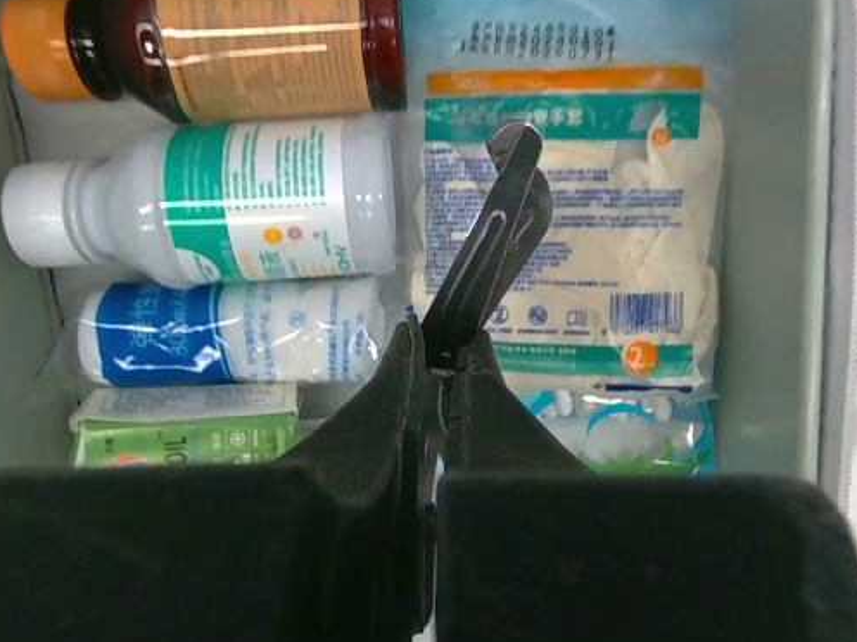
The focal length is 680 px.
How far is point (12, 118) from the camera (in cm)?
19.4
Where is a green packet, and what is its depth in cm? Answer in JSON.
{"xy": [223, 423], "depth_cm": 19.1}
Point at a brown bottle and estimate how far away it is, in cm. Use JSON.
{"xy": [268, 30], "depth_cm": 16.2}
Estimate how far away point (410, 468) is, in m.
0.076
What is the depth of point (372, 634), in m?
0.062
